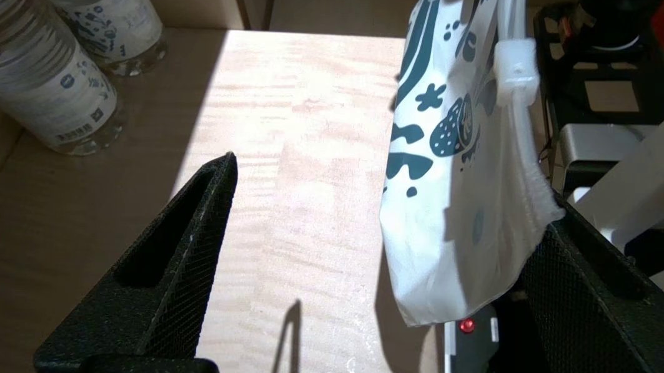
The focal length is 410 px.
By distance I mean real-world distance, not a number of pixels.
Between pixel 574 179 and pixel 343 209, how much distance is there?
313 mm

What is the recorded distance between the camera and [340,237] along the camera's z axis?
0.285 meters

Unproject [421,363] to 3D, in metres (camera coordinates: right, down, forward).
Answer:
(0.055, 0.108, 0.248)

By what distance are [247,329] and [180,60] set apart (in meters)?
0.250

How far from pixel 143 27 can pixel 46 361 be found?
0.332 m

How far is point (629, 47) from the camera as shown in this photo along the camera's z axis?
0.513 metres

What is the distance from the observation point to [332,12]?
152.9 centimetres

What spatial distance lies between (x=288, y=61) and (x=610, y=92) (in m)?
0.411

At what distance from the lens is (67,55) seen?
0.267 metres

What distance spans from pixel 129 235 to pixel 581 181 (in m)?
0.461

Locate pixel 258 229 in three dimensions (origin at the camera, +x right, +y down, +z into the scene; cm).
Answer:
(-5.2, 3.1, 29.1)

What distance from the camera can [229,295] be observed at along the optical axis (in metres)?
0.270

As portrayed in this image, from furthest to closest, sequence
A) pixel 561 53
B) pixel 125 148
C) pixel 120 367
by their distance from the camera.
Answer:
pixel 561 53 → pixel 125 148 → pixel 120 367

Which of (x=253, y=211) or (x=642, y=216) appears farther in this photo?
(x=642, y=216)

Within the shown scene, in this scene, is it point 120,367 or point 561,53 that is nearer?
point 120,367

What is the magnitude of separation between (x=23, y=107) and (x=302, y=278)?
21.7cm

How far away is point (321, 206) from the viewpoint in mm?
297

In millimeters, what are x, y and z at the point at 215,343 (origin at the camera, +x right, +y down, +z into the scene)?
(-73, 99, 256)

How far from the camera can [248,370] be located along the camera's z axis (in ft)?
0.814

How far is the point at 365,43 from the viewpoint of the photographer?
1.217ft

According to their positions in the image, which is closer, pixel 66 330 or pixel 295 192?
pixel 66 330

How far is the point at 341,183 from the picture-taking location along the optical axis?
0.305m

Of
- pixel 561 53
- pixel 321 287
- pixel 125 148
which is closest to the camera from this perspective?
pixel 321 287
